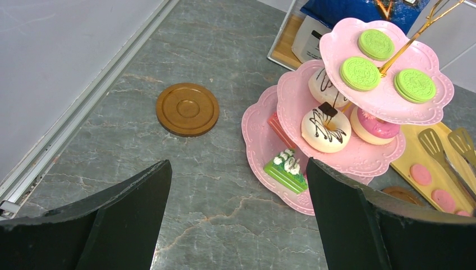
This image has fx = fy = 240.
Centering the tool tip on the brown saucer @ [187, 109] calls for a sideways translation of nine centimetres to the left.
Along the tool axis, the brown saucer @ [187, 109] sits beyond the tool tip by twenty-three centimetres.
